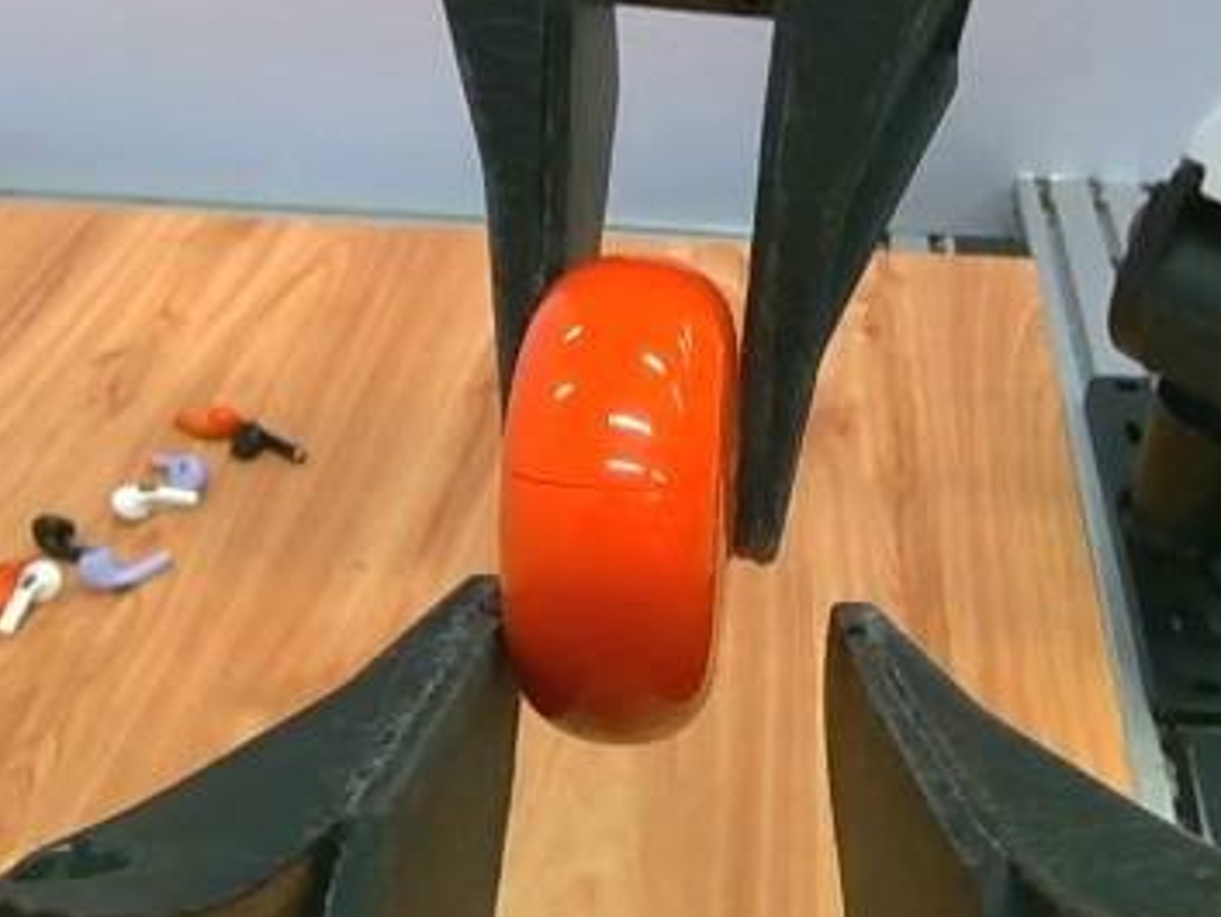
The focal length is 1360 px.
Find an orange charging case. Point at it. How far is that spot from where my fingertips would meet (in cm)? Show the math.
Where the fingertips would meet: at (664, 616), depth ~ 14.9 cm
Orange charging case: at (617, 489), depth ~ 11.7 cm
Ahead = object depth - fingertip depth = 11.7 - 14.9 = -3.2 cm
Right of the fingertips ~ -0.4 cm
Down from the fingertips ~ -1.5 cm
Total distance = sqrt(ahead**2 + right**2 + down**2) = sqrt((-3.2)**2 + (-0.4)**2 + (-1.5)**2) = 3.6 cm
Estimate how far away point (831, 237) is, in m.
0.142
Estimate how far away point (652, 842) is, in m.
0.421
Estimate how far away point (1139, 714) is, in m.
0.464
